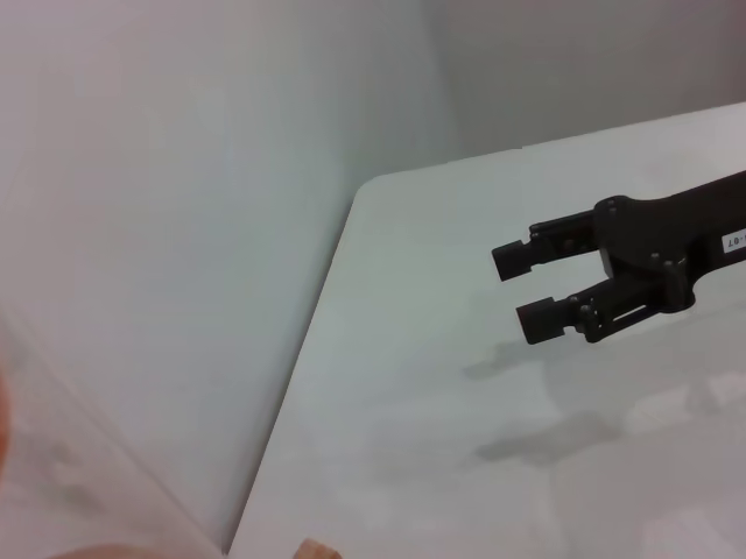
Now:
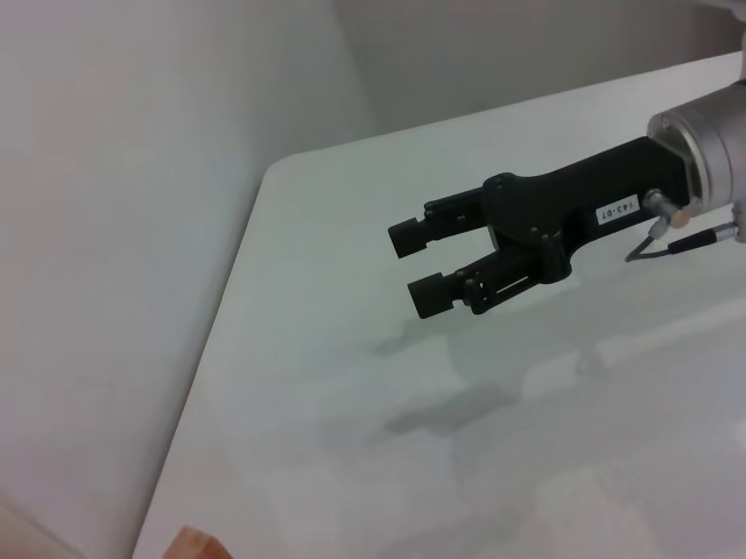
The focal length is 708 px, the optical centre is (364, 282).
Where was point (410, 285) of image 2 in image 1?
[519, 309]
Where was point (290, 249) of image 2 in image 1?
[377, 270]
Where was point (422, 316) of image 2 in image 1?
[530, 341]
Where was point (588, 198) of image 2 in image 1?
[714, 224]
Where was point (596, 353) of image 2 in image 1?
[709, 390]
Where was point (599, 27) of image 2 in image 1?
[695, 55]
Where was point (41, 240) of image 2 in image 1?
[147, 250]
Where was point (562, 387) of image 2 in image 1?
[672, 424]
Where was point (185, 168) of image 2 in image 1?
[278, 186]
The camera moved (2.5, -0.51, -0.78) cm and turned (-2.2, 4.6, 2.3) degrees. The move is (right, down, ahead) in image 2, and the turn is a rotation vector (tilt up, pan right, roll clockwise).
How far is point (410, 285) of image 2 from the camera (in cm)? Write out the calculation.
Same point in image 1: (519, 309)
Lens distortion: small
Corrected for the turn = (519, 309) rotated by (2.2, -4.6, -2.3) degrees = (461, 277)
Disparity in x = 461 - 410 = 51 px
Pixels from centre = 461 - 364 = 97 px
Depth = (focal length × move right - pixels from centre × move ahead) / disparity = (708 × 2.5 - 97 × (-0.78)) / 51 = (1770 - (-75.66)) / 51 = 1845.66 / 51 = 36.2 cm
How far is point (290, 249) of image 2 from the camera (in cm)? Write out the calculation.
Same point in image 1: (377, 270)
Lens distortion: small
Corrected for the turn = (377, 270) rotated by (2.2, -4.6, -2.3) degrees = (319, 243)
Disparity in x = 319 - 290 = 29 px
Pixels from centre = 319 - 364 = -45 px
Depth = (focal length × move right - pixels from centre × move ahead) / disparity = (708 × 2.5 - (-45) × (-0.78)) / 29 = (1770 - 35.1) / 29 = 1734.9 / 29 = 59.8 cm
